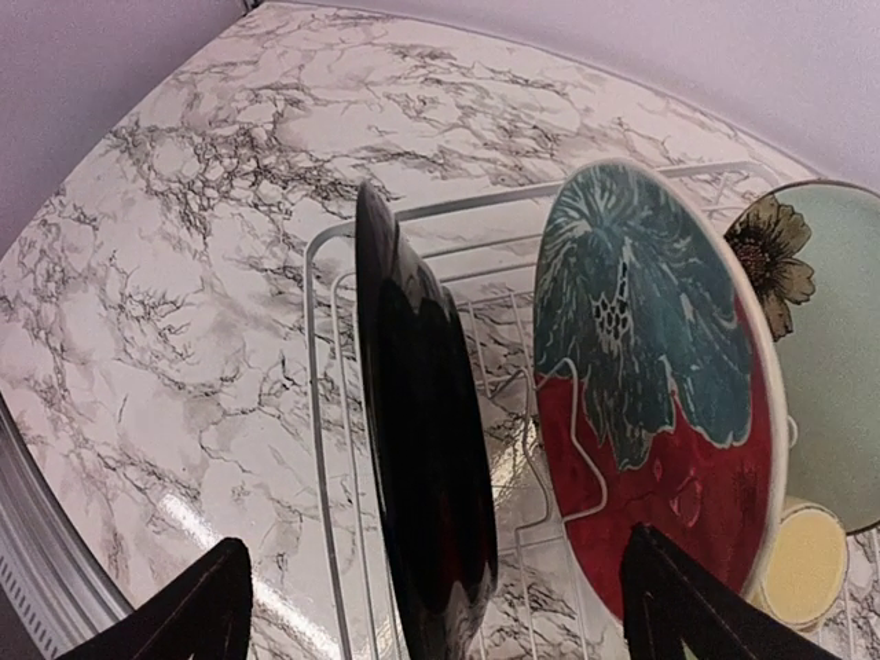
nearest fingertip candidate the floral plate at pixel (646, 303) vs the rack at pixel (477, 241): The floral plate
